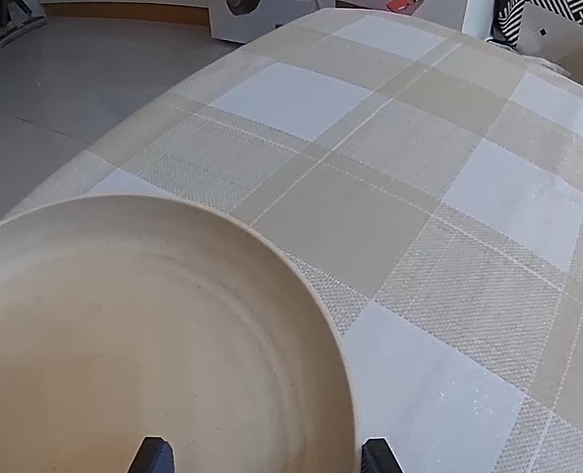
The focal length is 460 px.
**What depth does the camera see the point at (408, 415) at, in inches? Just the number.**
5.6

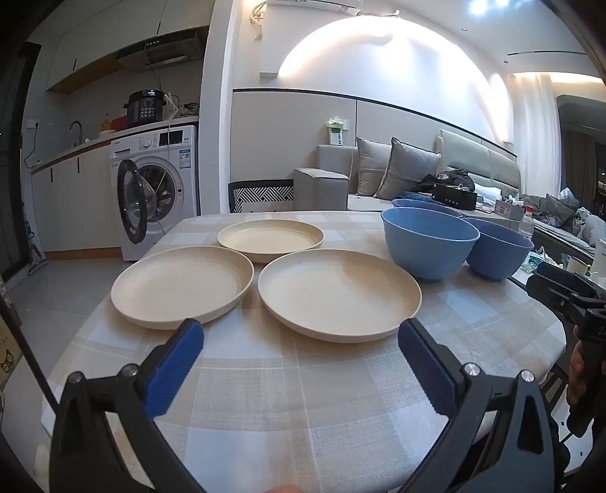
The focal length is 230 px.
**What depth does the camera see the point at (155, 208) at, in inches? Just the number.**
43.6

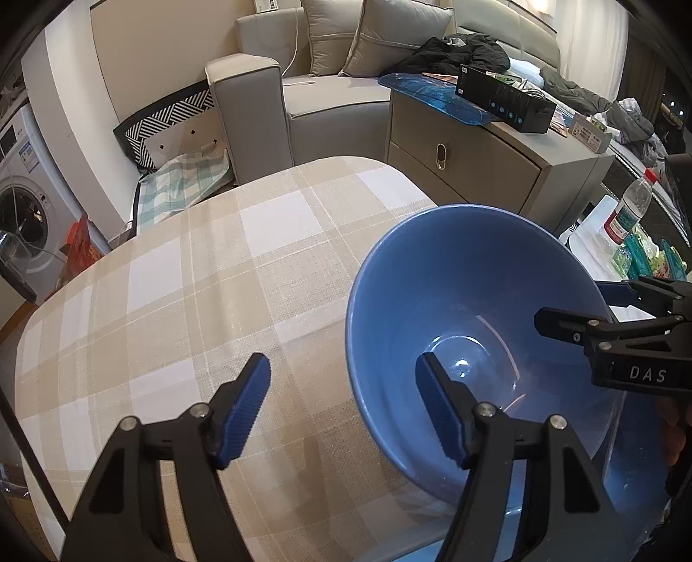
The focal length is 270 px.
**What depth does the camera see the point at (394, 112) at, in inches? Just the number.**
21.4

